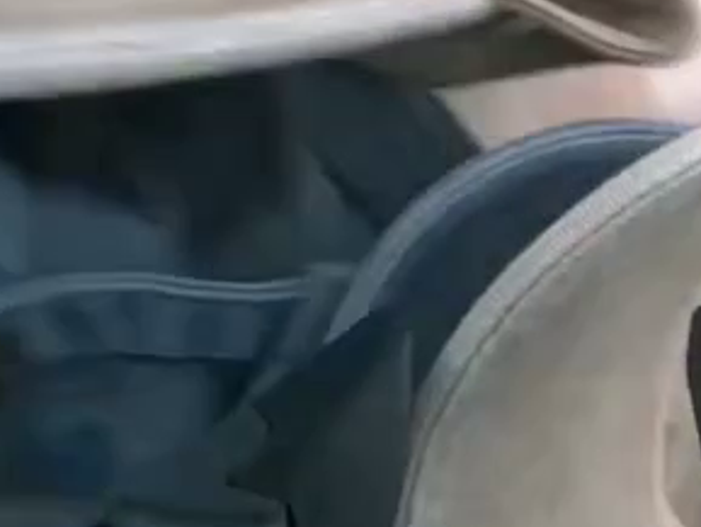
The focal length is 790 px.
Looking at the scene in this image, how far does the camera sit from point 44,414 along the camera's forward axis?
5.89 inches

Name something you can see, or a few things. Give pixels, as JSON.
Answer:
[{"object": "tan brim", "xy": [544, 421]}]

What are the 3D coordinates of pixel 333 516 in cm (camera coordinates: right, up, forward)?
(-0.1, -2.1, 6.9)

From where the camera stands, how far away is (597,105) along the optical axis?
22.9cm

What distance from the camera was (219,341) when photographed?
16.0 cm

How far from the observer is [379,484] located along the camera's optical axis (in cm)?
8.5

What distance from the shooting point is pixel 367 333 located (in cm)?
9.5

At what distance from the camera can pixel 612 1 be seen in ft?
0.505

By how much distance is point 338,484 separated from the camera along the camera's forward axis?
0.231 ft

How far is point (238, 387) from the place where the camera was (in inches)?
6.34

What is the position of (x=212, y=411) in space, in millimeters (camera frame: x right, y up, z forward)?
(-26, -28, 159)
